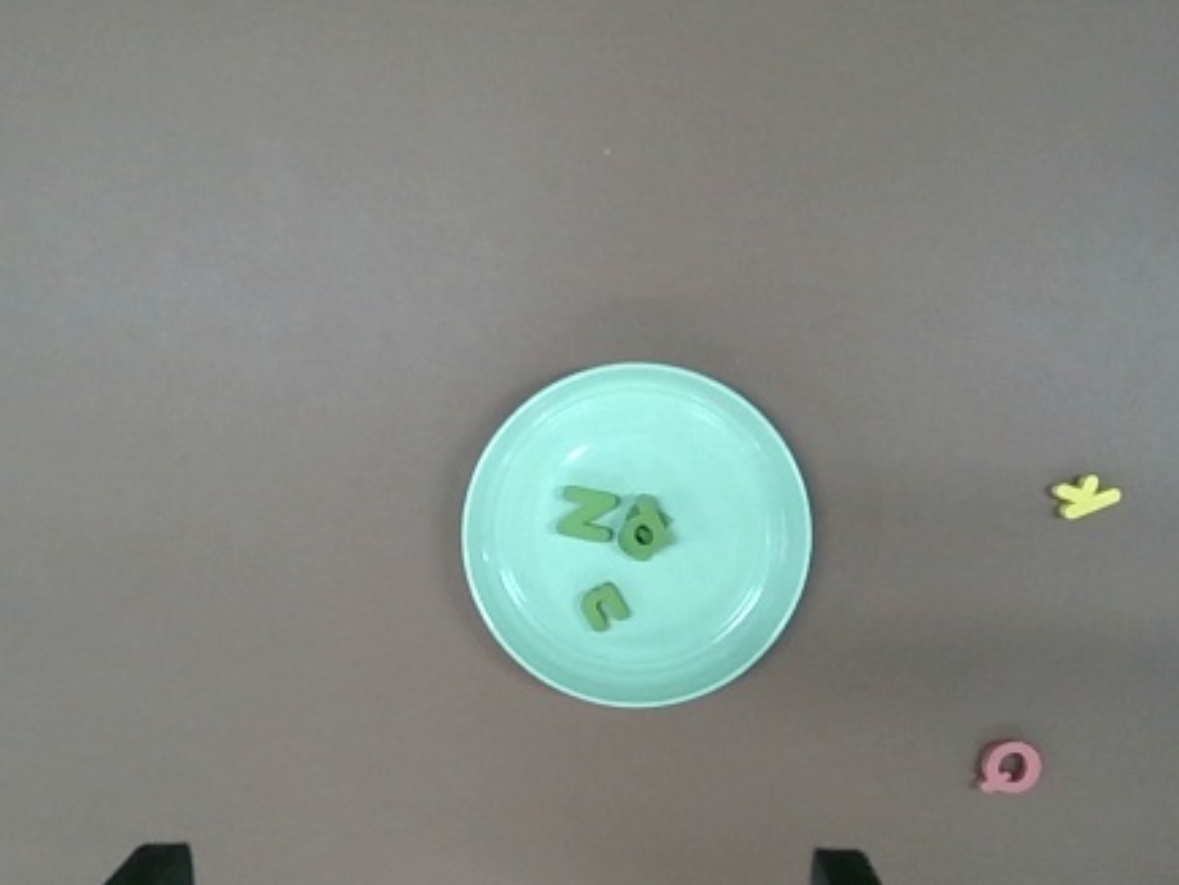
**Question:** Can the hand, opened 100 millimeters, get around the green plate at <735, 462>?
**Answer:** Nope.

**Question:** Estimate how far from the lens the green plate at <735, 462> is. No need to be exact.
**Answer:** Maybe 611 millimeters.

